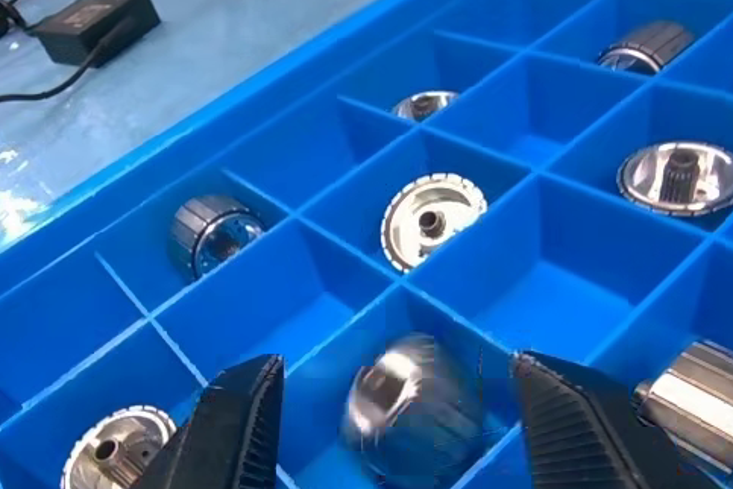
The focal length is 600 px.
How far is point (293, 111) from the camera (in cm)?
22.5
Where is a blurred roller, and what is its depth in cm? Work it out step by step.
Position in the image: (410, 410)
Endpoints: (364, 463), (464, 374)
Span in the image = √((464 − 364)² + (463 − 374)²) = 134 px
Physical span ≈ 3.3 cm
Depth = focal length × physical span ÷ span in the image = 600 × 3.3 ÷ 134 = 14.8 cm
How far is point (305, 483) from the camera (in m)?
0.17
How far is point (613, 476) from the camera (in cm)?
6.8
